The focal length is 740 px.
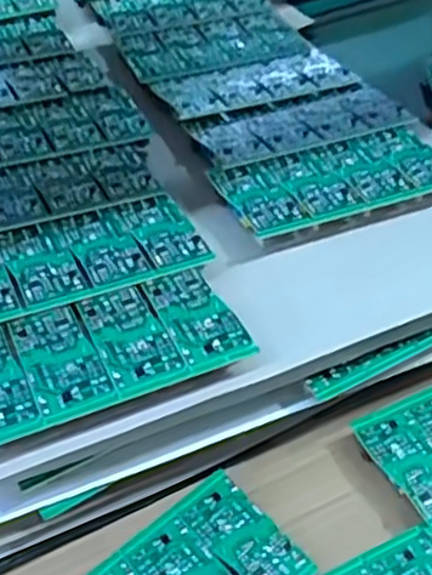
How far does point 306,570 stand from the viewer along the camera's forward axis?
1.166 feet

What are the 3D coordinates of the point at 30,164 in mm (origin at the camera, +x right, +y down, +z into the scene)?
(-114, -75, 457)

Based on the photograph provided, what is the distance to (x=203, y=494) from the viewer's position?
38.3cm

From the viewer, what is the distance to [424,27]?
0.78 m

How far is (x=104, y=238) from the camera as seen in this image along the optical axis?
0.40 meters

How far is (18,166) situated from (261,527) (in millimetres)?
256

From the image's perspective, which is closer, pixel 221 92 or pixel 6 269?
pixel 6 269

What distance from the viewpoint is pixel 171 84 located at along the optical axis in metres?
0.54

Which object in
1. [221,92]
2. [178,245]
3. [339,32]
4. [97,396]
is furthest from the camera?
[339,32]

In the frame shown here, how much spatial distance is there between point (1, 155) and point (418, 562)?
33.3 cm

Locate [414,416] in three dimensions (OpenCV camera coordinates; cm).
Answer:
(11.2, 7.3, 41.4)

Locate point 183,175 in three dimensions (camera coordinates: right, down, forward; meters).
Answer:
(-0.021, -0.072, 0.479)

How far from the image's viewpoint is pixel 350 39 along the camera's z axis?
78.6cm

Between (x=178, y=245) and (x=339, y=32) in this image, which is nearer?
(x=178, y=245)

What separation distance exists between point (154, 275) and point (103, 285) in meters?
0.03

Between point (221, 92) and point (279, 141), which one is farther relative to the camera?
point (221, 92)

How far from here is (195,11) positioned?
2.001 feet

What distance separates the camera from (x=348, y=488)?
404mm

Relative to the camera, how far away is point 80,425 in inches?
13.13

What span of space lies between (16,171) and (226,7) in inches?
10.32

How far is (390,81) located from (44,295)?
469 millimetres

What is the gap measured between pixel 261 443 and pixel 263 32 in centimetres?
33.8

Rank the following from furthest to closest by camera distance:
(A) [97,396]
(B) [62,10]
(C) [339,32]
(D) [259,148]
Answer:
(C) [339,32] > (B) [62,10] > (D) [259,148] > (A) [97,396]
